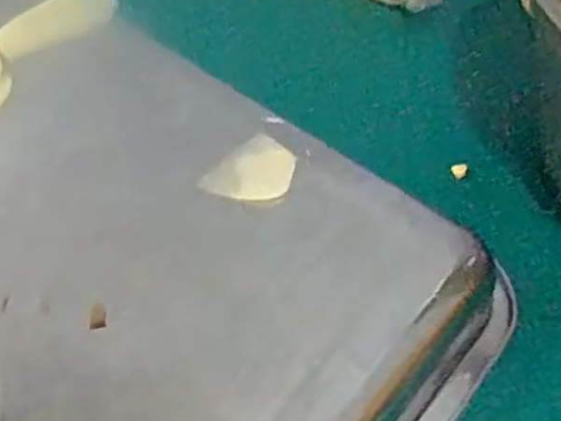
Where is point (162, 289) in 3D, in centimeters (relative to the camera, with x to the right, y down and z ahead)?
(-5.1, 3.4, 30.0)

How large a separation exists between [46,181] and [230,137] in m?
0.094

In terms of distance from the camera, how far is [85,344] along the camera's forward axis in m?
0.279

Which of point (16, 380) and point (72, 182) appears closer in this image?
point (16, 380)

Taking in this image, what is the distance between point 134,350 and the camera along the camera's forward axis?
280mm

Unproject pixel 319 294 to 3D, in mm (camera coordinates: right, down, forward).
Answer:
(16, 36, 304)

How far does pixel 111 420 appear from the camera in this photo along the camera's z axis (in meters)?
0.261

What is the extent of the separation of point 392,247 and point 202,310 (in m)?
0.093

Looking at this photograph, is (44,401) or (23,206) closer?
(44,401)

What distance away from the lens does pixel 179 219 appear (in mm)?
322

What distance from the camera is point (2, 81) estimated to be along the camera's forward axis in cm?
36.7

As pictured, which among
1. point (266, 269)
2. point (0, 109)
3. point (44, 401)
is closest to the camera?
point (44, 401)

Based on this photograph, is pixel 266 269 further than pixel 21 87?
No

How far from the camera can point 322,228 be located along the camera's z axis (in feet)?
1.076

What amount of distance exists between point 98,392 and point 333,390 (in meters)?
0.090

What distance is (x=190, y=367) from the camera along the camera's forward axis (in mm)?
277

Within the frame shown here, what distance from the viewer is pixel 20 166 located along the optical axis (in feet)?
1.075

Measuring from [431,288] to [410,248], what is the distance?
0.074 ft

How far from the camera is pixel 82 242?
30.8cm

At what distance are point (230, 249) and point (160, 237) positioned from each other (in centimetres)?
3.3

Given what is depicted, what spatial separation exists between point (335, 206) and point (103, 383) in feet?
0.445

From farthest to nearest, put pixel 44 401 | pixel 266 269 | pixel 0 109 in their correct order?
pixel 0 109, pixel 266 269, pixel 44 401

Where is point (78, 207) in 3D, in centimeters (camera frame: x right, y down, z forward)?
(-9.4, -0.1, 32.0)
